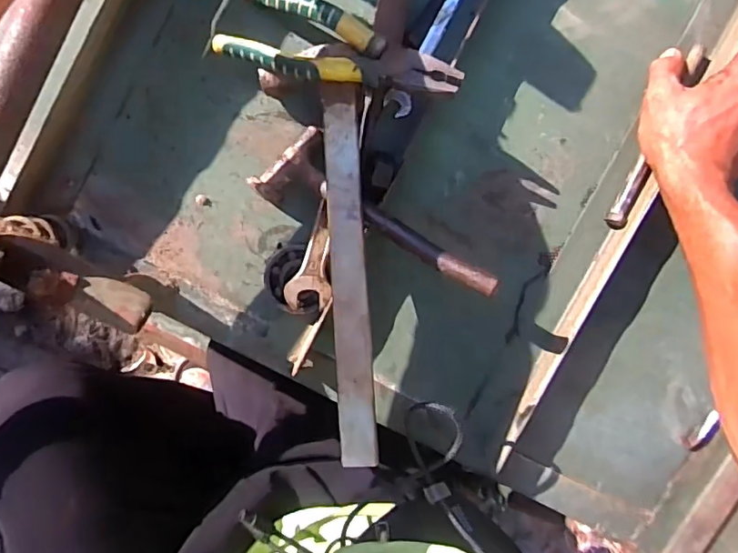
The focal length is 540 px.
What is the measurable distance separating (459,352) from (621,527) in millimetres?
247

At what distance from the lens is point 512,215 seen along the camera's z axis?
493mm

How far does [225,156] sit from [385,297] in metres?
0.19

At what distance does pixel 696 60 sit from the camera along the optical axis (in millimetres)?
475

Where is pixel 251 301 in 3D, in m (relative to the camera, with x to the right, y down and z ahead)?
(-0.106, 0.022, 0.484)

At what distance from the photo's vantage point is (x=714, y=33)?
477 mm

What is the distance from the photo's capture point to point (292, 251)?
46.4cm

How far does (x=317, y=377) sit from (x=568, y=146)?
305 millimetres

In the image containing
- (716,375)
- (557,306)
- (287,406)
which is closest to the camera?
(716,375)

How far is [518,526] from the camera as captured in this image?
2.756 feet

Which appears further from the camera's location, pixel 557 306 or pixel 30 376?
pixel 557 306

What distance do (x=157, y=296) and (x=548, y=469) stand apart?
0.40m

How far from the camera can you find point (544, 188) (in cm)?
49.0

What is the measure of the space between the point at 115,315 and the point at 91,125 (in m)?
0.17

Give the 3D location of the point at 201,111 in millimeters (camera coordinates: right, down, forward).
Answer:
(-142, -140, 456)

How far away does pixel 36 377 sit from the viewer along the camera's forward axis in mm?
441

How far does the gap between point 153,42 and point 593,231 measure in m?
0.41

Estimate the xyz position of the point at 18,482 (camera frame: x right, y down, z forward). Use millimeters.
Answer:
(-273, 160, 413)

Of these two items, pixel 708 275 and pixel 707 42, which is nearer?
pixel 708 275

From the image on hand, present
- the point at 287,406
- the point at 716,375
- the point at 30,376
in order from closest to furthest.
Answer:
the point at 716,375, the point at 30,376, the point at 287,406

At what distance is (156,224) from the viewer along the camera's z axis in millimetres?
466

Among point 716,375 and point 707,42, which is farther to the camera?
point 707,42

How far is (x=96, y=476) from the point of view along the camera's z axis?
17.11 inches
